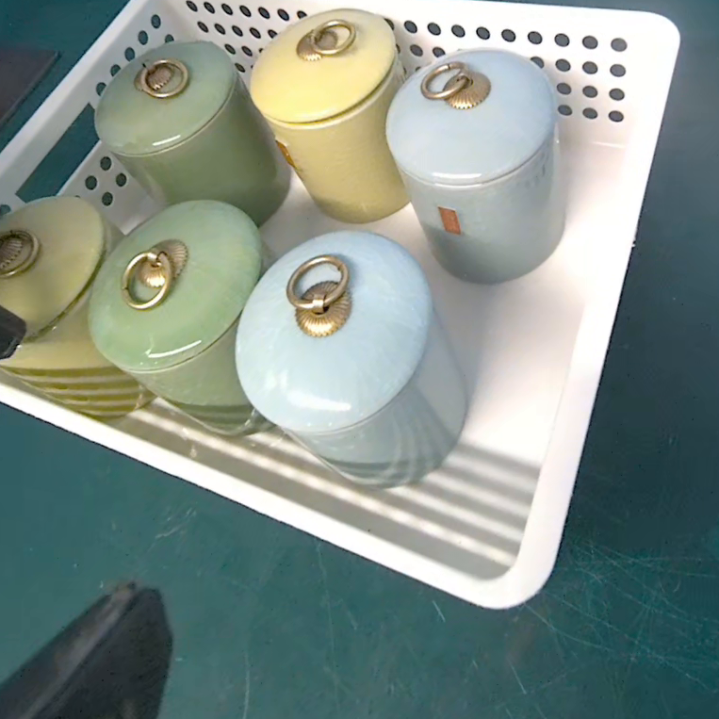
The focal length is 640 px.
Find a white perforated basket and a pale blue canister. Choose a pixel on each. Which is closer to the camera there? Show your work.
White perforated basket: at (467, 528), depth ≈ 28.7 cm
Pale blue canister: at (348, 367), depth ≈ 23.5 cm
Compare the depths: 23.5 < 28.7
Answer: pale blue canister
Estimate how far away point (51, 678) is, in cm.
7.3
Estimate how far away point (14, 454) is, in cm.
35.2
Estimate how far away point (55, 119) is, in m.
0.363
